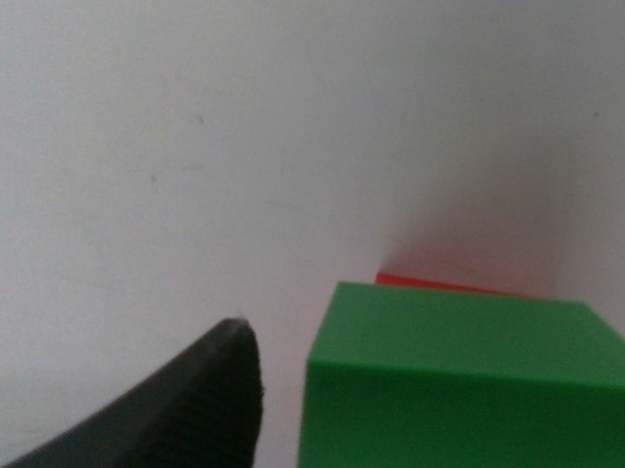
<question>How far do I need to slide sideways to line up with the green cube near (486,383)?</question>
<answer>Roughly 2 millimeters to the right for the green cube near (486,383).</answer>
